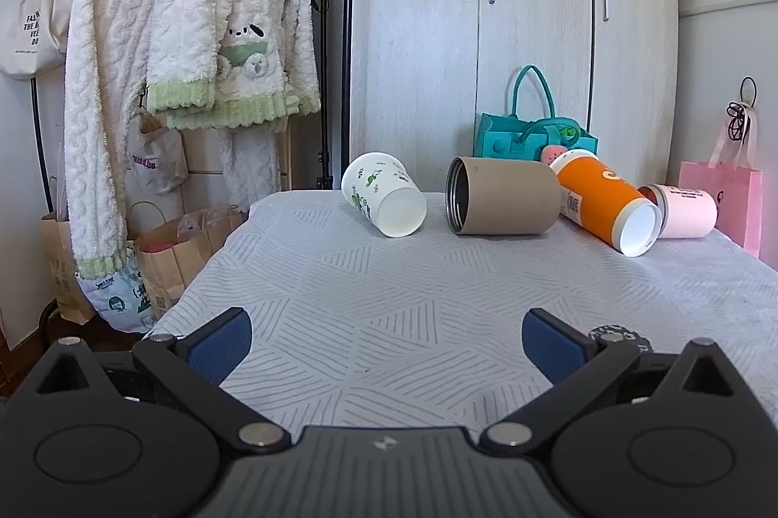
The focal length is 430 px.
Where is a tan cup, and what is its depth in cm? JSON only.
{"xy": [491, 196], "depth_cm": 37.3}
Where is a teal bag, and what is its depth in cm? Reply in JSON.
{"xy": [504, 138], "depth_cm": 91.1}
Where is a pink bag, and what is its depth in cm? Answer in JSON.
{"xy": [734, 186], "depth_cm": 76.5}
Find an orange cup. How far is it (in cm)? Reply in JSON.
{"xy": [599, 199], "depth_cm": 38.8}
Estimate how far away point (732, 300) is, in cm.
27.3
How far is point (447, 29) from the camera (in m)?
1.01
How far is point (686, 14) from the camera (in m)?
0.98
